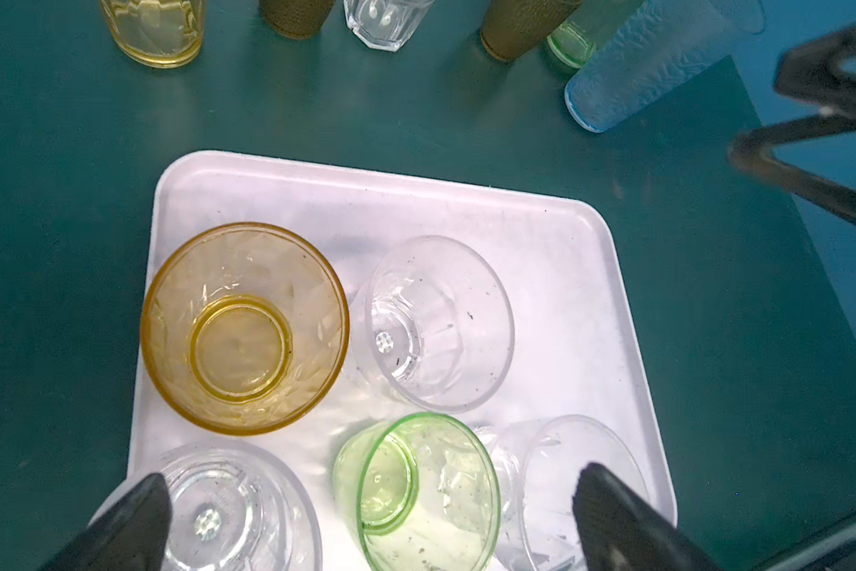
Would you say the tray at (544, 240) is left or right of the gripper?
right
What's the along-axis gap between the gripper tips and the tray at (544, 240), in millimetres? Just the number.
261
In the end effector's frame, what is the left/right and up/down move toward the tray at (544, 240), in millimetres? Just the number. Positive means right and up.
[158, -62]
